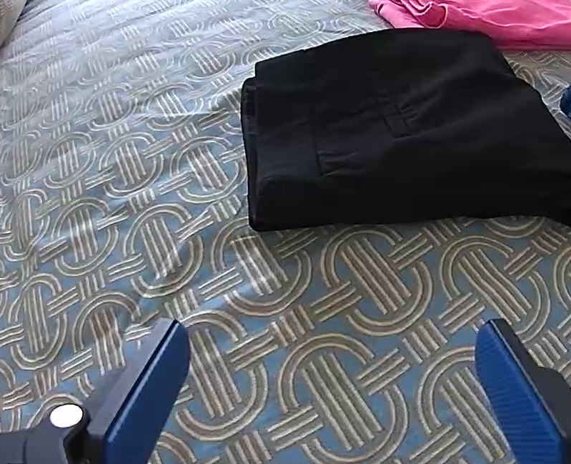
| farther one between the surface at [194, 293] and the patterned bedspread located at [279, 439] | surface at [194, 293] |
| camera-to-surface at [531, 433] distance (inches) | 3.2 |
